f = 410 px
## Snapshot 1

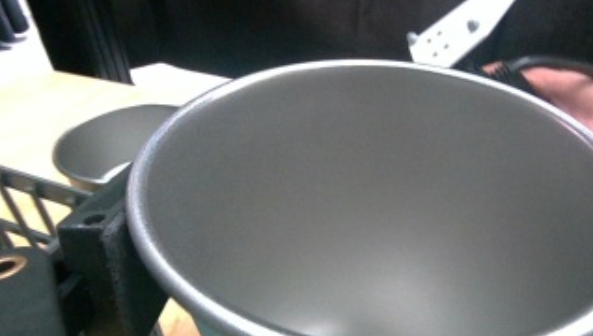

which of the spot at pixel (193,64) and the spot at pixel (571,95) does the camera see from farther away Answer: spot at pixel (193,64)
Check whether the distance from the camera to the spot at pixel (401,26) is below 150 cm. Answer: yes
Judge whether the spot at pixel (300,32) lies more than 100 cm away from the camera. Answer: yes
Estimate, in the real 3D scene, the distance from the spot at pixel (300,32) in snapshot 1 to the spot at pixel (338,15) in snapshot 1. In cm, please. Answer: 13.3
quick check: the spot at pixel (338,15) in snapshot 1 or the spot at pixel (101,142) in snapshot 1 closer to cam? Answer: spot at pixel (101,142) in snapshot 1
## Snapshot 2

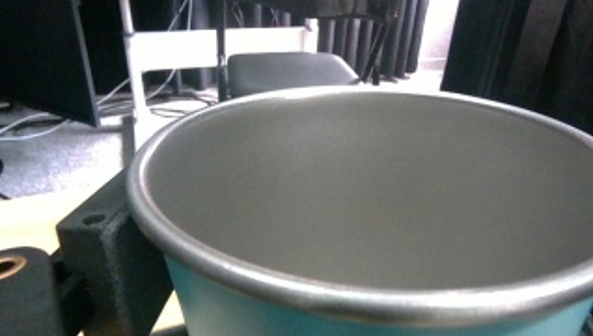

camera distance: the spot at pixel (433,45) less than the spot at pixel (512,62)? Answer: no
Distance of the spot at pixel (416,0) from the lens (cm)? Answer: 207.9
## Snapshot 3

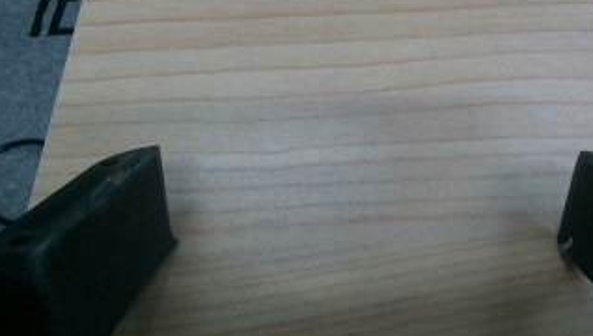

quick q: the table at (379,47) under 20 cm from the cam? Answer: yes
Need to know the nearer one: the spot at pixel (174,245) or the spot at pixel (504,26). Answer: spot at pixel (174,245)
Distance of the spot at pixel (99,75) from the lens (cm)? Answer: 12.0
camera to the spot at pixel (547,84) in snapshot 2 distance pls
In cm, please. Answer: 128.8
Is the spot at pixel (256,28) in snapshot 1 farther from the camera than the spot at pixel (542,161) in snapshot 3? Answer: yes
